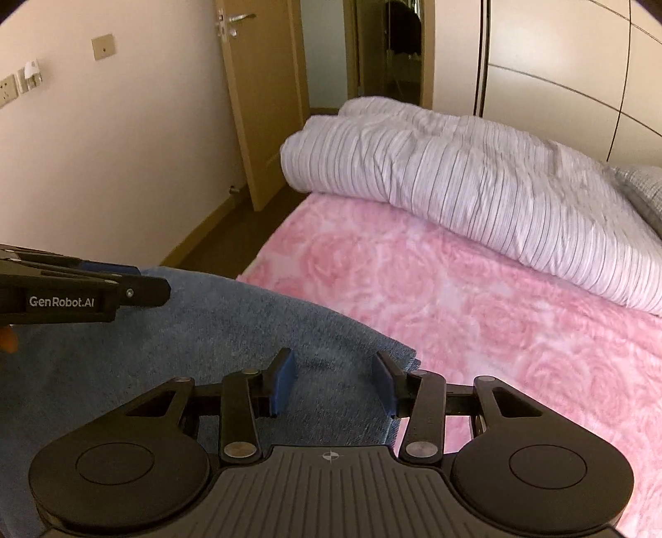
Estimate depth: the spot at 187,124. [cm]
about 114.4 cm
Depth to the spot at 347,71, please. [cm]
about 247.7 cm
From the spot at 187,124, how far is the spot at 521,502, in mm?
about 1501 mm
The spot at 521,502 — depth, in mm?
about 36 mm
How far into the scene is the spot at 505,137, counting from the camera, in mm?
about 652 mm
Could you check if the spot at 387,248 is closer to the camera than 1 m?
yes
